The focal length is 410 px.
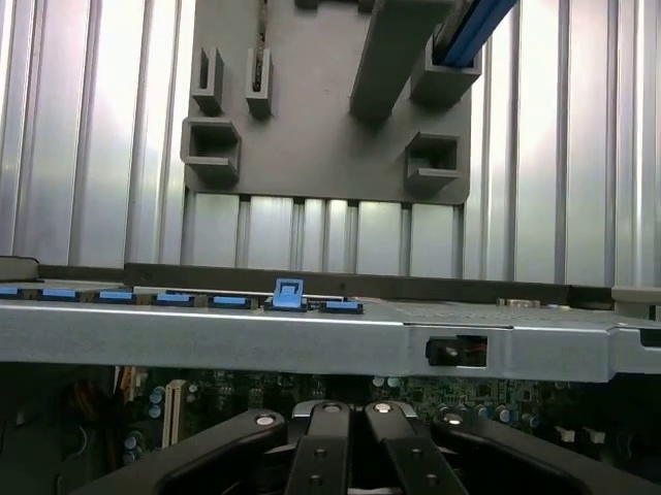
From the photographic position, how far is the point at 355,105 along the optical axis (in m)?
0.290

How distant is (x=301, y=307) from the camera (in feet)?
0.496

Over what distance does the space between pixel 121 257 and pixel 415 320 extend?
236 mm

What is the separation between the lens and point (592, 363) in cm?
13.0

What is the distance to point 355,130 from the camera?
30.2cm

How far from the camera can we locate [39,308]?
4.87 inches

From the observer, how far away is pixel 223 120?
259 mm

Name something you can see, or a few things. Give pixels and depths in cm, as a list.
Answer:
- motherboard [465, 397]: 27.7 cm

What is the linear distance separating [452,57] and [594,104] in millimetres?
139

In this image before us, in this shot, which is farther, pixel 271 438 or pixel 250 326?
pixel 250 326

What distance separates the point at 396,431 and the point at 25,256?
30.5cm

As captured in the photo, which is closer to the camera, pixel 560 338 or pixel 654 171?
pixel 560 338

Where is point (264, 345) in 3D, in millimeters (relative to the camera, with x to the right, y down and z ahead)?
(-20, 29, 126)

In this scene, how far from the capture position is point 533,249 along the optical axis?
1.001ft

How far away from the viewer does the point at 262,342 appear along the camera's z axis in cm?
12.6

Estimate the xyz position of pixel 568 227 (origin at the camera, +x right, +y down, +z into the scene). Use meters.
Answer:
(0.182, -0.019, 0.307)

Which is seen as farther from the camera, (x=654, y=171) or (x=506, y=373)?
(x=654, y=171)

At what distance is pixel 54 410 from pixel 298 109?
0.241 metres
